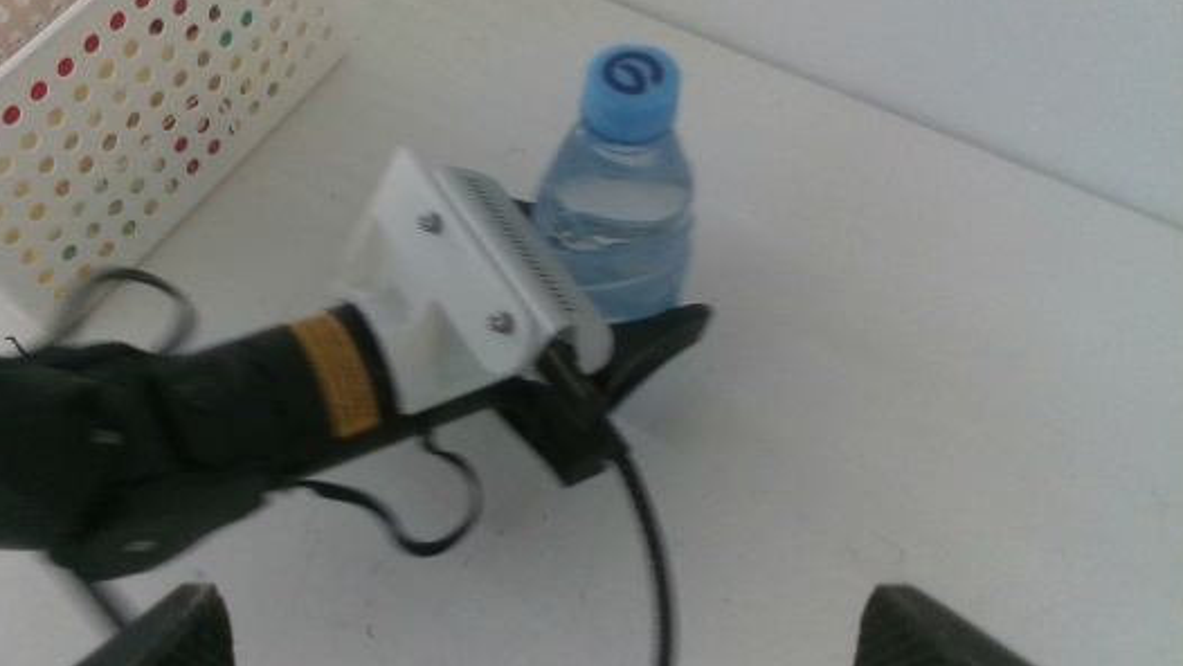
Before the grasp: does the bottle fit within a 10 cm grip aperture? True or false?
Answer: true
